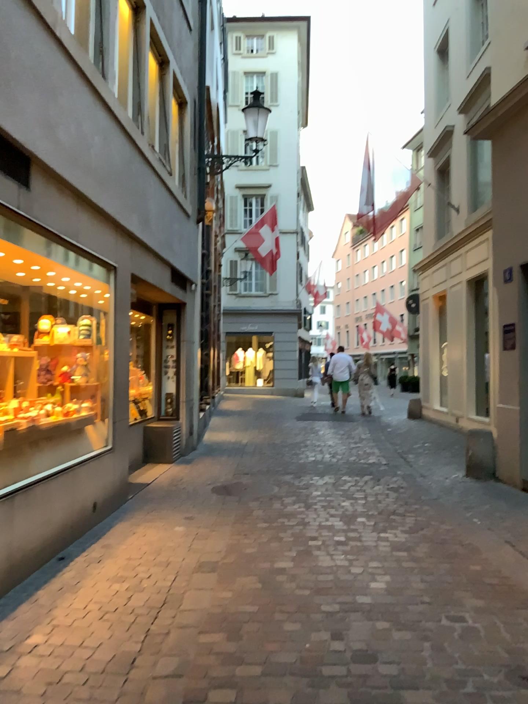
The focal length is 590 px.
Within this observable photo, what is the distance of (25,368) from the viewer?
4430 millimetres

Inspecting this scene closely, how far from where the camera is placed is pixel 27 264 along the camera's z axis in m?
4.37

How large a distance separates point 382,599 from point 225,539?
1.47 m

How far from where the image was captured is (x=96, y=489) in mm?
4961

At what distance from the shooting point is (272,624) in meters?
3.00

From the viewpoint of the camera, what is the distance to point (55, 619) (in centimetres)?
302

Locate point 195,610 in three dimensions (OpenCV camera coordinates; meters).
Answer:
(-0.36, 1.43, 3.17)

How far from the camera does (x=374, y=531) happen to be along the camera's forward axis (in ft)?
15.1

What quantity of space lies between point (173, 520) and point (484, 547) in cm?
244

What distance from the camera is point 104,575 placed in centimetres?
364

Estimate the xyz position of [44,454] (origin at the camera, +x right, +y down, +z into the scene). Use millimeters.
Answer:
(-1499, 749, 4035)

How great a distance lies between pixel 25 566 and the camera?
3596 millimetres

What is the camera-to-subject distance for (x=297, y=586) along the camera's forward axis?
3500 mm

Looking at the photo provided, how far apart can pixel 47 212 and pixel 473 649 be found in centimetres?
345

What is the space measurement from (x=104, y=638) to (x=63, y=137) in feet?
10.1

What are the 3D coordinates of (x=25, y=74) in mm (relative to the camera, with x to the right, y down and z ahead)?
(-1381, -1566, 3416)
